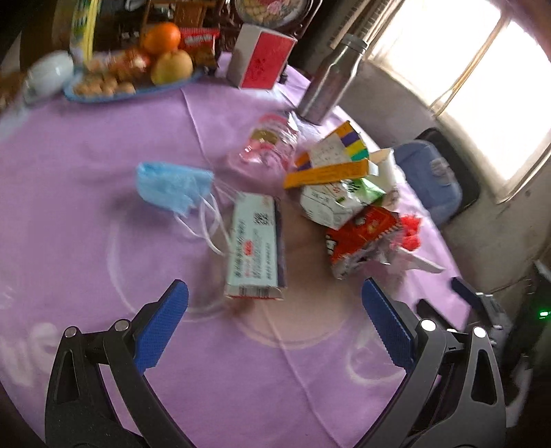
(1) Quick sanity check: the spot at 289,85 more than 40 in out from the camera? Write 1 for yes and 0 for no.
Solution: 0
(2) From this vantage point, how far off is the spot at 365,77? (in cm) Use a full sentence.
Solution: Seen from the camera, the spot at 365,77 lies at a depth of 105.5 cm.
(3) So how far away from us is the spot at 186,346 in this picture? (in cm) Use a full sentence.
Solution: From the viewpoint of this photo, the spot at 186,346 is 13.1 cm away.
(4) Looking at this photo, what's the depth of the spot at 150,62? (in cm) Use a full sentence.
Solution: The spot at 150,62 appears at a camera distance of 25.2 cm.
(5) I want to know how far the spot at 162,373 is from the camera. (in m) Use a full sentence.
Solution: Measured from the camera, the spot at 162,373 is 0.111 m away.
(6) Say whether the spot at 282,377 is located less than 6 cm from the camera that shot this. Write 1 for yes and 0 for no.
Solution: 0
